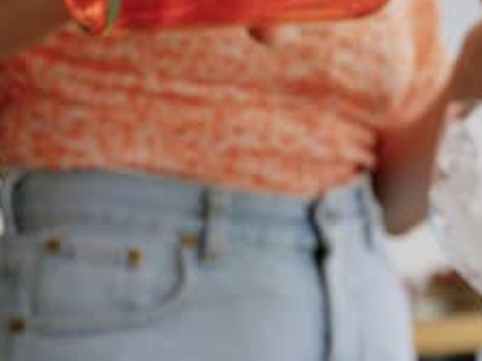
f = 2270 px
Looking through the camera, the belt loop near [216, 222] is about 1.7 metres away.
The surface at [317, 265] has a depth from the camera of 1.8 metres.
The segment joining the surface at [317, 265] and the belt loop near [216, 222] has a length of 0.1 metres.
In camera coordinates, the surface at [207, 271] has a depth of 1.7 metres.
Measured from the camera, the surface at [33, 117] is 1.7 metres away.
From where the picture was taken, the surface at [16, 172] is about 1.7 metres away.
